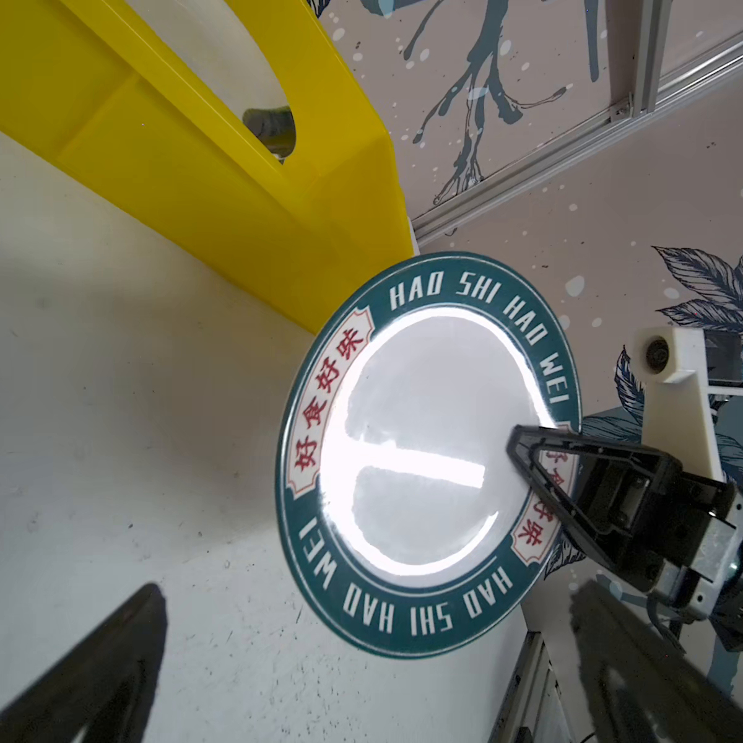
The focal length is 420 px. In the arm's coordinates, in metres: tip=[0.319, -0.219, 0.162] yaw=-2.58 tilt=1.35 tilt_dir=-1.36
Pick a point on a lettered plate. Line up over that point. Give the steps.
Lettered plate: at (417, 532)
Where the gripper would land: (31, 659)
Gap right in the image ≈ 0.102 m
Gap up in the image ≈ 0.052 m
Image right, in the arm's axes = (cos(yaw), sin(yaw)) = (cos(-2.58), sin(-2.58)) = (-0.846, -0.533)
Image up, in the arm's axes = (-sin(yaw), cos(yaw)) = (0.533, -0.846)
Move = gap right × image right + gap up × image up = 0.102 × (-0.846, -0.533) + 0.052 × (0.533, -0.846) = (-0.059, -0.098) m
Goal = tip + move = (0.319, -0.219) + (-0.059, -0.098) = (0.260, -0.317) m
Distance to move = √((-0.059)² + (-0.098)²) = 0.114 m
Already lined up (within 0.02 m)? 0.114 ≥ 0.02, so no
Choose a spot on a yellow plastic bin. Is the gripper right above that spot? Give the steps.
Yellow plastic bin: at (62, 70)
Where the gripper would land: (31, 659)
Gap right in the image ≈ -0.107 m (measured parallel to the ground, though from here the point appears right of the landing spot)
Gap up in the image ≈ 0.191 m
Image right, in the arm's axes = (cos(yaw), sin(yaw)) = (cos(-2.58), sin(-2.58)) = (-0.846, -0.533)
Image up, in the arm's axes = (-sin(yaw), cos(yaw)) = (0.533, -0.846)
Move = gap right × image right + gap up × image up = -0.107 × (-0.846, -0.533) + 0.191 × (0.533, -0.846) = (0.192, -0.105) m
Goal = tip + move = (0.319, -0.219) + (0.192, -0.105) = (0.511, -0.324) m
Distance to move = √(0.192² + (-0.105)²) = 0.219 m
Lined up (within 0.02 m)? 0.219 ≥ 0.02, so no
